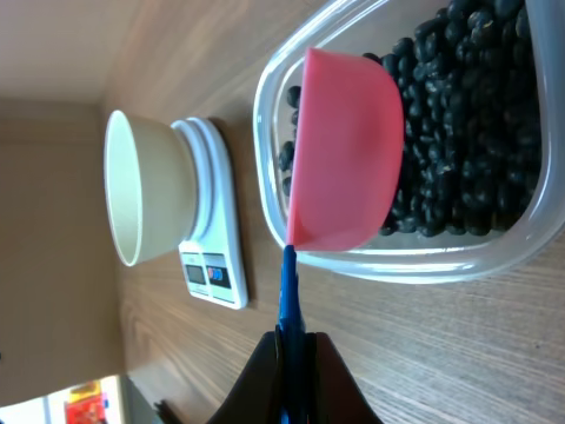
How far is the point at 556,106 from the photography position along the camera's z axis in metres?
0.096

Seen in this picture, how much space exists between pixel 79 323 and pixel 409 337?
106.6 centimetres

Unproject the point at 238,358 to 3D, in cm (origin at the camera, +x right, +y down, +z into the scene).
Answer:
(-5.2, 17.5, 45.7)

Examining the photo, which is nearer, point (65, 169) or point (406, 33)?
point (406, 33)

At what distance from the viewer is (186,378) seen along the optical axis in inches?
25.24

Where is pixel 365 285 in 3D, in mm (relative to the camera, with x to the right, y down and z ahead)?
(59, 52, 266)

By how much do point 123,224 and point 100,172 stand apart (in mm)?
708

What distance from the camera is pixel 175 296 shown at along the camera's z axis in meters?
0.640

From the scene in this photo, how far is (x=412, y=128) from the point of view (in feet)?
0.540

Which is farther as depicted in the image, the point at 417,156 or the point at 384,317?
the point at 384,317

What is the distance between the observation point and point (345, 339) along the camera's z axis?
0.289 metres

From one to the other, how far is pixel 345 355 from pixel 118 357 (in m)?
1.018

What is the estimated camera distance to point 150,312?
2.672 feet

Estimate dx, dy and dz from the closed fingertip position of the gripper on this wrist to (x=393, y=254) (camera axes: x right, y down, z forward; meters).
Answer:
(0.042, -0.017, 0.060)

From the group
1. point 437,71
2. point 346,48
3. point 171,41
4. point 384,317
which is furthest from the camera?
point 171,41

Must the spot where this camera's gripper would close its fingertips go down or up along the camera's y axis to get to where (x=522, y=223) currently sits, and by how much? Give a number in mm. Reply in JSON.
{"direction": "up", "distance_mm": 31}

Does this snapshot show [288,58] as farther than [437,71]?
Yes

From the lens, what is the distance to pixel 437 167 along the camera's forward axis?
157mm

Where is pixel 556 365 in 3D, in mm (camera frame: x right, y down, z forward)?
(125, 70, 167)

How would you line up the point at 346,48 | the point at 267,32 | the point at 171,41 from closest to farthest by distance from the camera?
the point at 346,48
the point at 267,32
the point at 171,41

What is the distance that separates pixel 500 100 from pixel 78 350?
3.938 ft

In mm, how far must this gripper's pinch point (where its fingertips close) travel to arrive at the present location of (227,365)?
426

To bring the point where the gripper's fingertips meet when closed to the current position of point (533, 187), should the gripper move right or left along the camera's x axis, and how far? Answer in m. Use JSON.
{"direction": "right", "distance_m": 0.080}

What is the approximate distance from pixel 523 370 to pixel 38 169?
3.783 feet

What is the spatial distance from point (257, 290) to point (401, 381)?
0.189m

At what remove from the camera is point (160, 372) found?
788 millimetres

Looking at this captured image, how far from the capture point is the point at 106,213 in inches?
43.52
